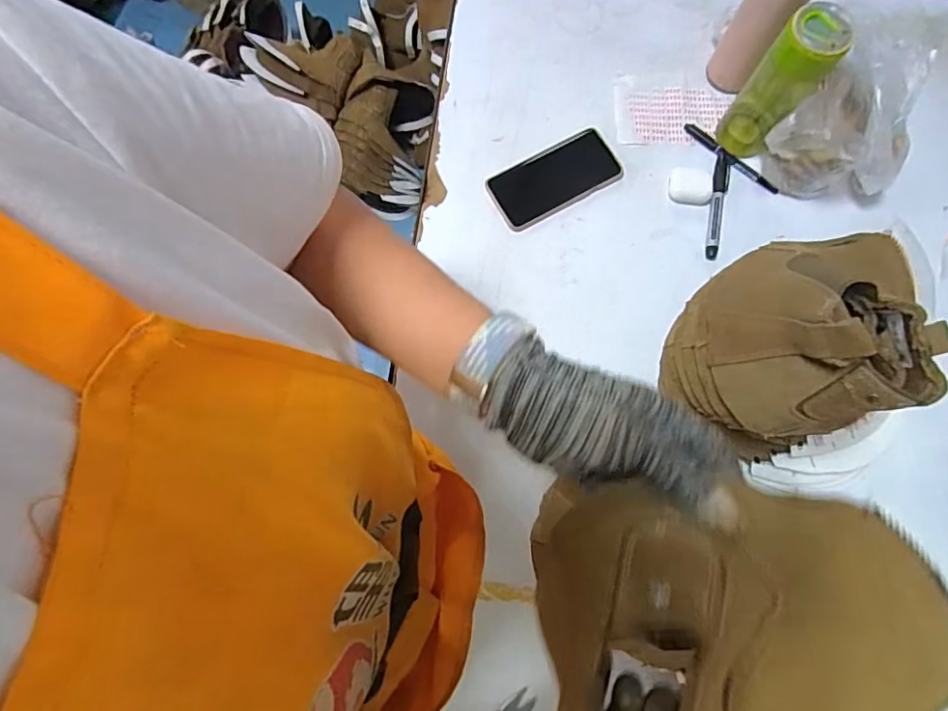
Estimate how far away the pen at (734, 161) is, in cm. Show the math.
Edge pixels: (684, 125), (778, 191)
Real size parallel to the image plane: about 14.7 cm
Size in the image = sqrt((778 - 684)^2 + (191 - 125)^2) = 115 px
Focal length: about 540 px
Depth = focal length * real size / size in the image = 540 * 14.7 / 115 = 69.0 cm
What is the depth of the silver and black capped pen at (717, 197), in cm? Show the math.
Edge pixels: (724, 150), (711, 261)
Real size parallel to the image plane: about 14.0 cm
Size in the image = sqrt((724 - 711)^2 + (261 - 150)^2) = 112 px
Depth = focal length * real size / size in the image = 540 * 14.0 / 112 = 67.5 cm
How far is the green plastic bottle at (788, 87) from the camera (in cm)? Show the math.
Edge pixels: (838, 9), (726, 153)
Real size parallel to the image plane: about 20.6 cm
Size in the image = sqrt((838 - 726)^2 + (153 - 9)^2) = 182 px
Depth = focal length * real size / size in the image = 540 * 20.6 / 182 = 61.1 cm
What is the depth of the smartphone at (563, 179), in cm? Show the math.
Edge pixels: (498, 209), (610, 149)
Real size parallel to the image plane: about 16.2 cm
Size in the image = sqrt((610 - 498)^2 + (209 - 149)^2) = 127 px
Depth = focal length * real size / size in the image = 540 * 16.2 / 127 = 68.9 cm
